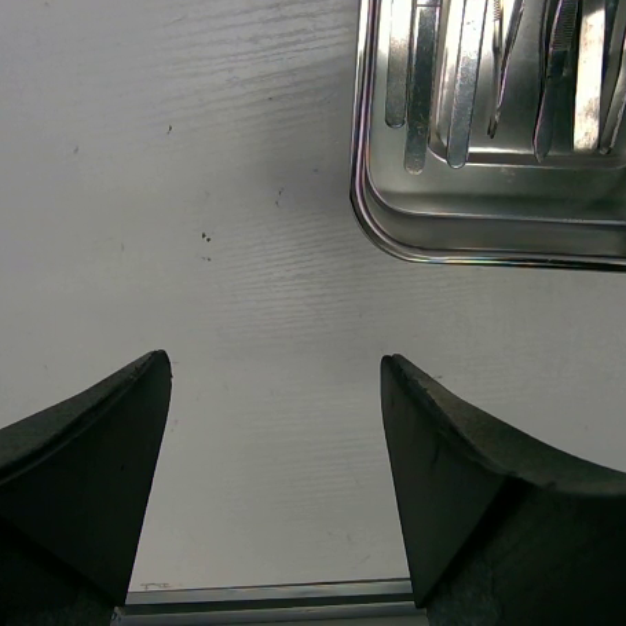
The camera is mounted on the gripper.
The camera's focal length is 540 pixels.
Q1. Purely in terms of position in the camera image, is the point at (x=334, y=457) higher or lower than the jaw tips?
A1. lower

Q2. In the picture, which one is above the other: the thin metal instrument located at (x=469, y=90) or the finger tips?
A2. the thin metal instrument located at (x=469, y=90)

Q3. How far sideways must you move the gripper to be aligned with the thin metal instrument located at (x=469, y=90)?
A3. right: 7.5 centimeters

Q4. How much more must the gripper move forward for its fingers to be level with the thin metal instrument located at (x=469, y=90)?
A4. 12.5 centimeters

